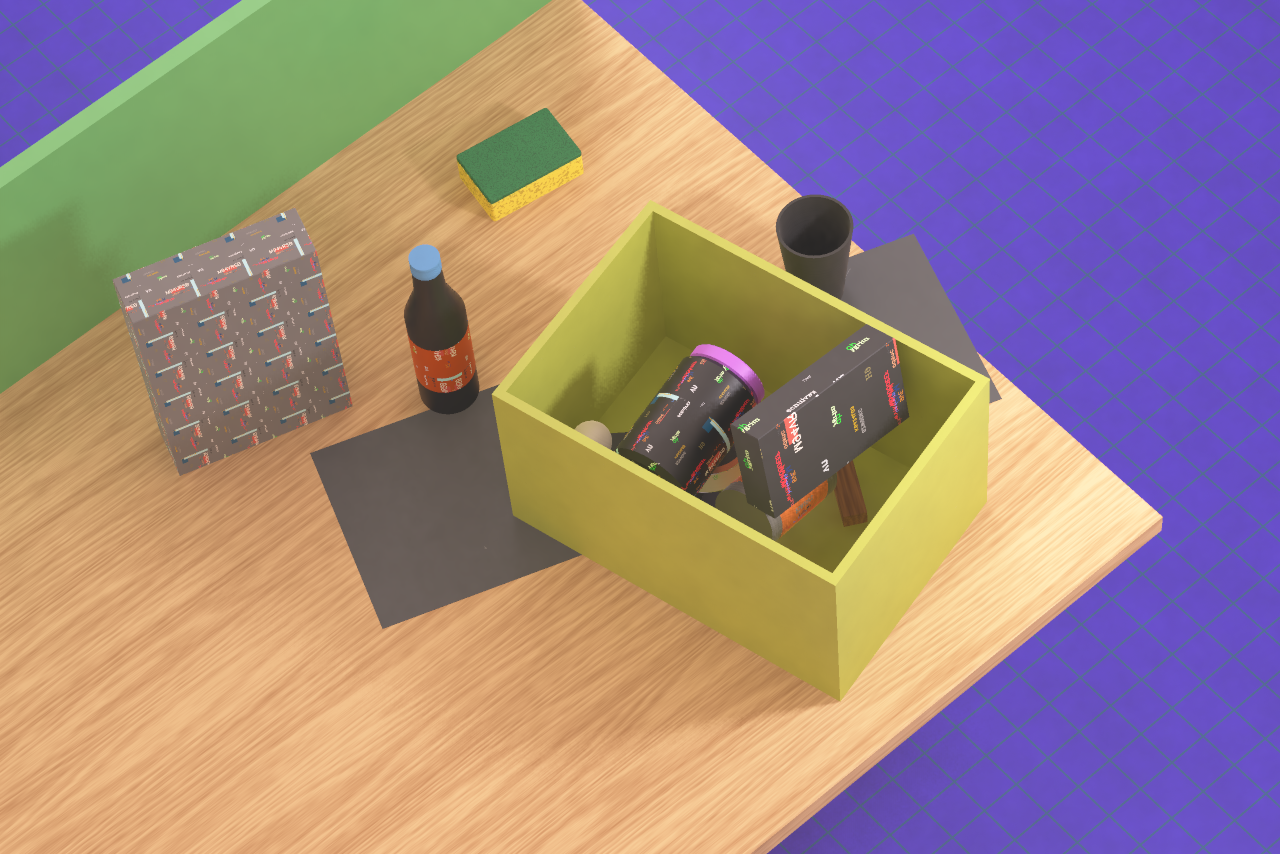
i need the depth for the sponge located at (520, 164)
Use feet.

about 13.1 ft

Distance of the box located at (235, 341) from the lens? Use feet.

about 12.2 ft

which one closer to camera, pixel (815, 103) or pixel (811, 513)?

pixel (811, 513)

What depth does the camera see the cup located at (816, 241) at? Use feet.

about 12.8 ft

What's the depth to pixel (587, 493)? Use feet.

about 12.0 ft

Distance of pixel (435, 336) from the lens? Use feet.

about 12.3 ft

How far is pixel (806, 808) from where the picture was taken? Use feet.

about 11.9 ft

